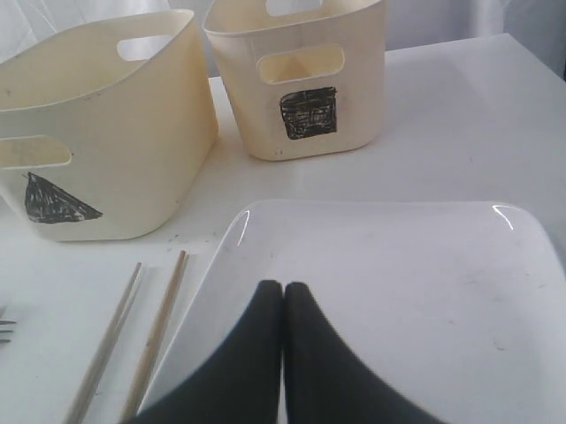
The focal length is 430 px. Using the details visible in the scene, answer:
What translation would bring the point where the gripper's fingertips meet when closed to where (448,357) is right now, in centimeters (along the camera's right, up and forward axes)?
(10.0, -6.5, 14.2)

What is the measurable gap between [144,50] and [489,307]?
18.63 inches

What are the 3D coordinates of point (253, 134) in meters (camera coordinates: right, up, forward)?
(-0.030, 0.063, 0.459)

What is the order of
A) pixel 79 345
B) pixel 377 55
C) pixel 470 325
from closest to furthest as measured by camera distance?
pixel 470 325 → pixel 79 345 → pixel 377 55

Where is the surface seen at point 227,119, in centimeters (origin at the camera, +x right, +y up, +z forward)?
(-7.4, 10.2, 59.4)

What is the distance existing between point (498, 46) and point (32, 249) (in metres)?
0.627

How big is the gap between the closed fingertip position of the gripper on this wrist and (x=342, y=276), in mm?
214

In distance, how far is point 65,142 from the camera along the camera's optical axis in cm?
33.8

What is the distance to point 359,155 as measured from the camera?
0.458 meters

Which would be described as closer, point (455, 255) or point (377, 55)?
point (455, 255)

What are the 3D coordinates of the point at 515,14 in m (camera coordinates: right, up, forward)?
(0.351, 0.271, 0.662)

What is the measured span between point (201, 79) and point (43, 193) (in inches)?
7.85

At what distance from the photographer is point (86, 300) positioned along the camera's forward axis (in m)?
0.362

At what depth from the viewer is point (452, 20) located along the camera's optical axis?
0.682 metres

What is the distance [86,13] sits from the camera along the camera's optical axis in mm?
744

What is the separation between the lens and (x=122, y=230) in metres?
0.405

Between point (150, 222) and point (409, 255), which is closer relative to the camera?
point (409, 255)

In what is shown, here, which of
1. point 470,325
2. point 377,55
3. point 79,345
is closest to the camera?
point 470,325

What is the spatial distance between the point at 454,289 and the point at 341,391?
0.855 ft

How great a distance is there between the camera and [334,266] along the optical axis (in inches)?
13.24

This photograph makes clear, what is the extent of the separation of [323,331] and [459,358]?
211 mm

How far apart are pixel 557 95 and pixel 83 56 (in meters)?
0.546

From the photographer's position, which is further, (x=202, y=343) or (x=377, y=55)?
(x=377, y=55)

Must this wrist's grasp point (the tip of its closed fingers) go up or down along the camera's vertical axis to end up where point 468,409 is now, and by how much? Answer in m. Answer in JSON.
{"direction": "down", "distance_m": 0.084}

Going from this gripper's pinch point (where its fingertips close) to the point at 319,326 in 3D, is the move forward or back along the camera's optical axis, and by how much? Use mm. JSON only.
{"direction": "back", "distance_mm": 31}

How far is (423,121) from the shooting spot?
0.487m

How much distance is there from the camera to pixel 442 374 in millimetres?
255
